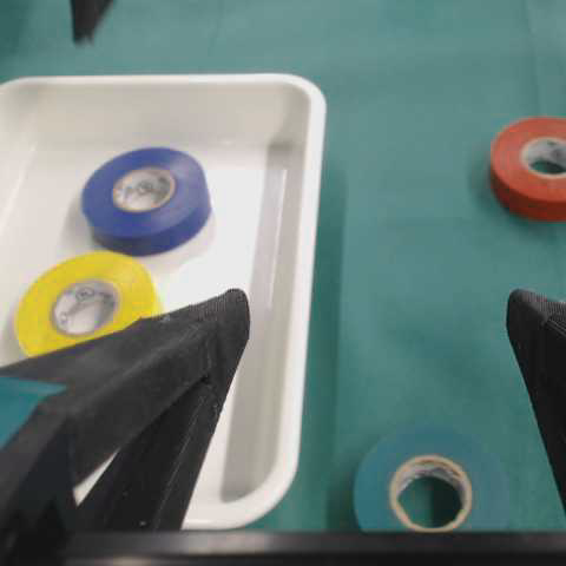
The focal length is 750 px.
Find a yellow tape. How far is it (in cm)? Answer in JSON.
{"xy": [103, 289], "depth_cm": 41.9}
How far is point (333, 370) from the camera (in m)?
0.41
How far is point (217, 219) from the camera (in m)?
0.47
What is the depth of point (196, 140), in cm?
51.1
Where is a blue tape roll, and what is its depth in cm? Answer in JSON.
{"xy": [145, 201], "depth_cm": 46.8}
